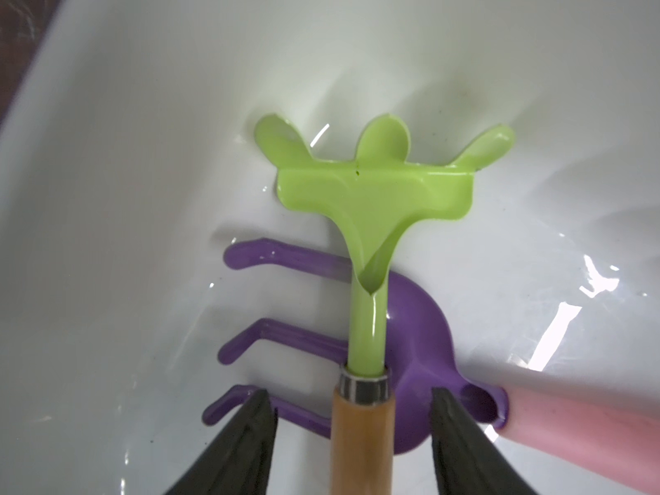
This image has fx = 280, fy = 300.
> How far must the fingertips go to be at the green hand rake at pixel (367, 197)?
6.6 cm away.
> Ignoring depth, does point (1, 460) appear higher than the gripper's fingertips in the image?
No.
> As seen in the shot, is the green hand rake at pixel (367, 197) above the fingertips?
Yes.
